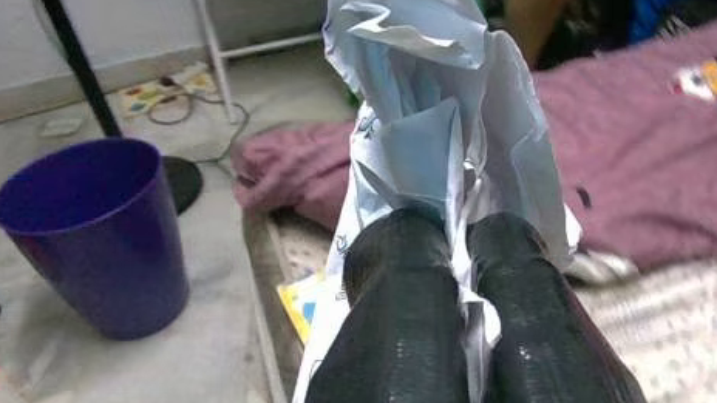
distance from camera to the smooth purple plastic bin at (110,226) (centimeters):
91.6
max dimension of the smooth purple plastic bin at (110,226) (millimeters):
333
